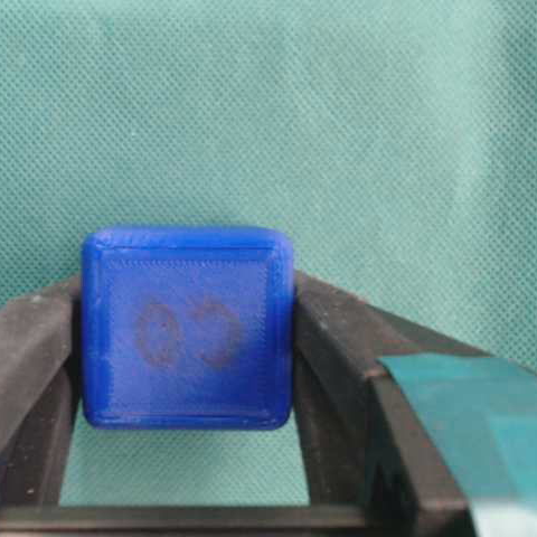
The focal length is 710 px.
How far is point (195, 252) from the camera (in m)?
0.127
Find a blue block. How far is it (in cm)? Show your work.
Position in the image: (186, 331)
Edge pixels: (82, 328), (291, 328)
Size in the image = 291 - 82 = 209 px
Actual size ≈ 3.8 cm
Distance from the camera = focal length * actual size / size in the image = 710 * 3.8 / 209 = 12.9 cm
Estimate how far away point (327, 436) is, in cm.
12.8
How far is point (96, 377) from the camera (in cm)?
12.8
